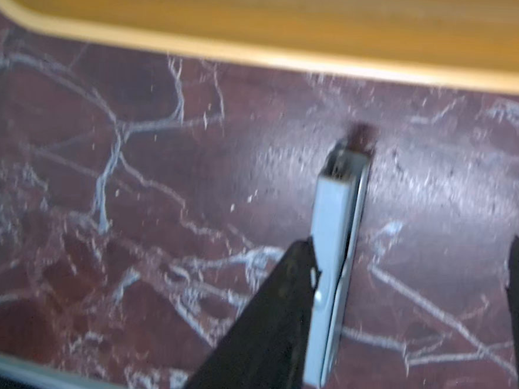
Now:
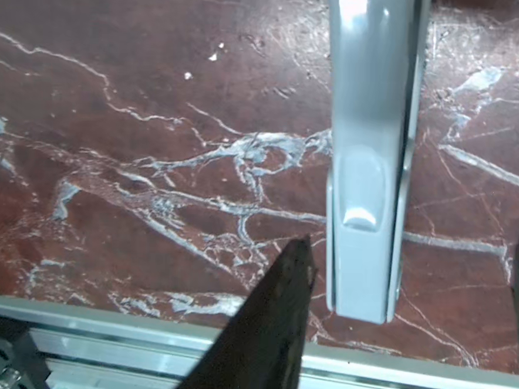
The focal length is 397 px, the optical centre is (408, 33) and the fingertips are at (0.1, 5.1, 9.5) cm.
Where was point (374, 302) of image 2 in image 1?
[316, 370]
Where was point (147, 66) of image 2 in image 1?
[210, 199]
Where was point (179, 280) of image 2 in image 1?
[182, 358]
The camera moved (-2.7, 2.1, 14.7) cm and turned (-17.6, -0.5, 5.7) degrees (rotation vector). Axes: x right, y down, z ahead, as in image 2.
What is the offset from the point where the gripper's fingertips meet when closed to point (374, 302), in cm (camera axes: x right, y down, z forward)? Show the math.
Same point in image 1: (316, 370)
Lens distortion: small, but non-square pixels can throw off triangulation
Depth by eye ≈ 14.9 cm
Right of the camera ≈ -1.3 cm
Down from the camera ≈ 9.5 cm
From the fingertips = (right, down, depth) − fingertips = (-1.3, 9.5, 14.9) − (0.1, 5.1, 9.5) = (-1.4, 4.4, 5.4) cm
Between the fingers? no
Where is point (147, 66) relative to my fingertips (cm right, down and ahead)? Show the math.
Same point in image 1: (210, 199)
Lens distortion: small
With the camera's turn undone = (210, 199) rotated by (17.6, 0.5, -5.7) degrees = (240, 85)
Disparity in x = 240 − 147 = 93 px
Pixels from centre = 240 − 408 = -168 px
Depth = (focal length × move right − pixels from centre × move ahead) / disparity = (397 × (-2.7) − (-168) × 14.7) / 93 = (-1071.9 − (-2469.6)) / 93 = 1397.7 / 93 = 15.0 cm
Right of the camera = (x − centre x) × depth / focal length = (147 − 408) × 15.0 / 397 = -9.9 cm
Down from the camera = (y − centre y) × depth / focal length = (66 − 33) × 15.0 / 397 = 1.2 cm
From the fingertips = (right, down, depth) − fingertips = (-9.9, 1.2, 15.0) − (0.1, 5.1, 9.5) = (-10.0, -3.9, 5.5) cm
Between the fingers? no
